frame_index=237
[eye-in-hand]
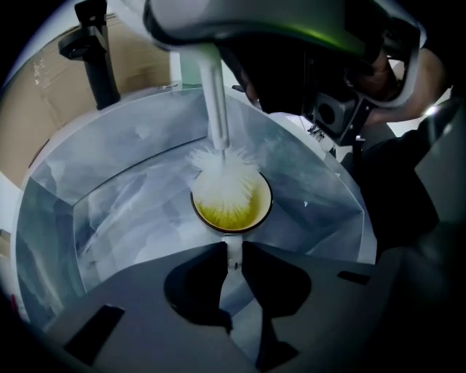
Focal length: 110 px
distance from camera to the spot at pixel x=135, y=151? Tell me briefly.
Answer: Somewhere near 18.2 cm.
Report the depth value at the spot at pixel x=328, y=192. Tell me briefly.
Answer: The camera is 11.8 cm from the spot at pixel x=328, y=192.
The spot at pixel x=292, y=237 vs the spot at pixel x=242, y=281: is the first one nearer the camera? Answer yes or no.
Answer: No.
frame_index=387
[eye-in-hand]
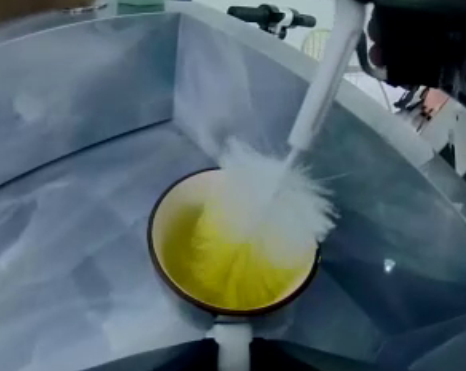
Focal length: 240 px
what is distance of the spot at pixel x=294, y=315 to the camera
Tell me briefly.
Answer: About 16.7 cm.
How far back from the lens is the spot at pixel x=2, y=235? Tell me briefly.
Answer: The camera is 16.4 cm from the spot at pixel x=2, y=235.
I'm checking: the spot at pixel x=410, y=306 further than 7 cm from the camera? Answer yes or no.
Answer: Yes.
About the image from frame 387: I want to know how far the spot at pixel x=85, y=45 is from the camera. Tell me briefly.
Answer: I'd say 17.5 cm.
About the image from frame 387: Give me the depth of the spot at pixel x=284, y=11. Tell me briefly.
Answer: The spot at pixel x=284, y=11 sits about 45.3 cm away.
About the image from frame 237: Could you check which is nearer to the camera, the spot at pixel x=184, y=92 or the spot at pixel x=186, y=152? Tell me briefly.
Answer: It looks like the spot at pixel x=184, y=92 is nearer.
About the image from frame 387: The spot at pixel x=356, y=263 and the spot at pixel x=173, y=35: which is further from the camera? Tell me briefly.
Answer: It's the spot at pixel x=173, y=35.
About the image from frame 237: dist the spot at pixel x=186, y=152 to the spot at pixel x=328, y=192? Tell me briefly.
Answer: 28.5 cm
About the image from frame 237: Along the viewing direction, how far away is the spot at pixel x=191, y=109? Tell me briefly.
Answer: 20.0 cm from the camera.
